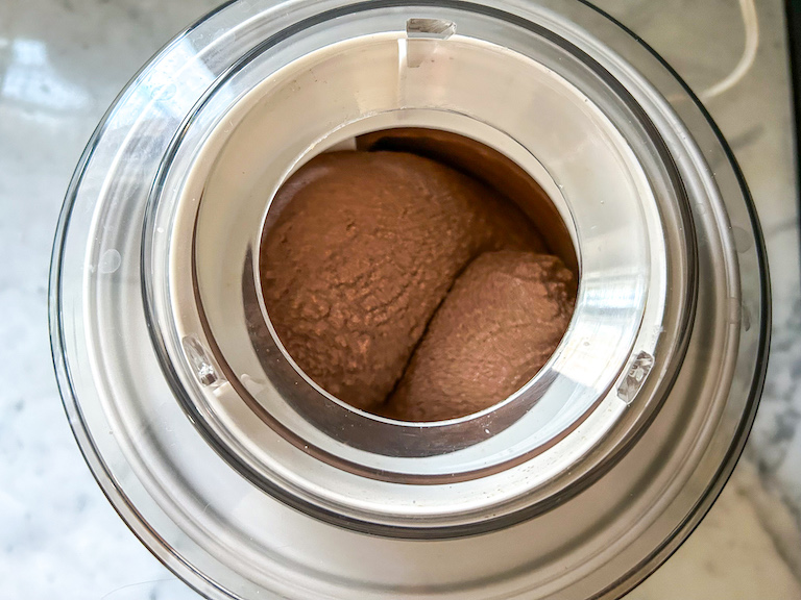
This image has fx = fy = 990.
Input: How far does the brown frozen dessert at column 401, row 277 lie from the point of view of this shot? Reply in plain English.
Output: From where the picture was taken, the brown frozen dessert at column 401, row 277 is about 0.302 meters away.
